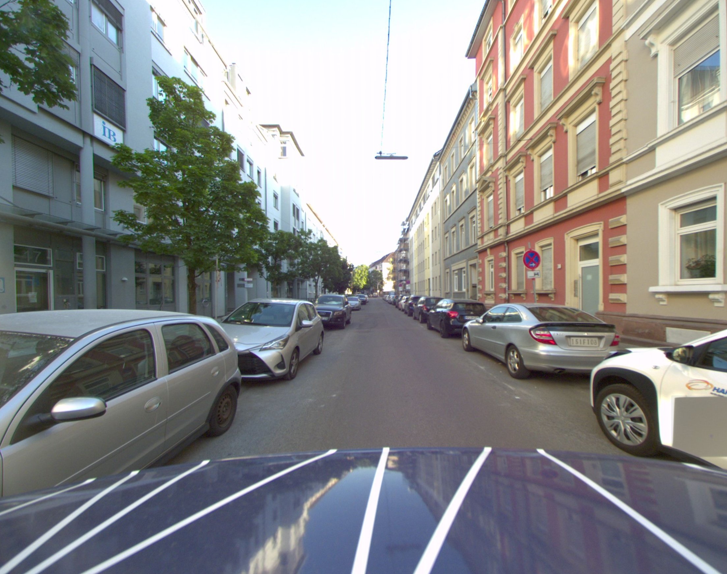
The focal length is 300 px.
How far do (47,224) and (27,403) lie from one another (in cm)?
1167

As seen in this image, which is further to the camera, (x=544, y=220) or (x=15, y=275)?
(x=544, y=220)

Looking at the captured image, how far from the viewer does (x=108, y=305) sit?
11970mm

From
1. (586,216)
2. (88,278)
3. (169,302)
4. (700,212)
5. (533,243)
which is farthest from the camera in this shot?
(169,302)

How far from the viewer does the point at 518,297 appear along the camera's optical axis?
1381 centimetres

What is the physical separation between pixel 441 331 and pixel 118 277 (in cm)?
1251

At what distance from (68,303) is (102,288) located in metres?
2.30

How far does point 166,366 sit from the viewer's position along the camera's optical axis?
9.57ft

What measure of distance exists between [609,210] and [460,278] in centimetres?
1559

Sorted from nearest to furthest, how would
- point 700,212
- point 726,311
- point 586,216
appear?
point 726,311, point 700,212, point 586,216

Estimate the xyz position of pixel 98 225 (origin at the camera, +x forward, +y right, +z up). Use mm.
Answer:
(11820, -9515, 2200)

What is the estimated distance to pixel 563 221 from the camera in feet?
33.5

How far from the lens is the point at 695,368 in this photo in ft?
6.95

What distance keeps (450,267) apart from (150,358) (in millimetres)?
26150

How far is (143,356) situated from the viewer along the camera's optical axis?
103 inches

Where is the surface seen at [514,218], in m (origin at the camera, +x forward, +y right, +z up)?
(14.30, 7.50, 3.33)

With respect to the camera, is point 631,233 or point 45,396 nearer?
point 45,396

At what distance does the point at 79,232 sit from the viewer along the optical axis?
10.3 m

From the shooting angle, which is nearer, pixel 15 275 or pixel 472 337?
pixel 472 337

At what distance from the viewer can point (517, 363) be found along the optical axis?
5.17 m

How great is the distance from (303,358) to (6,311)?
8.61 m

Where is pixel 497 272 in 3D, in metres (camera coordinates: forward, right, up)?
(15.83, 7.37, 0.79)

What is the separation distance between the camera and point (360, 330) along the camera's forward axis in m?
14.2
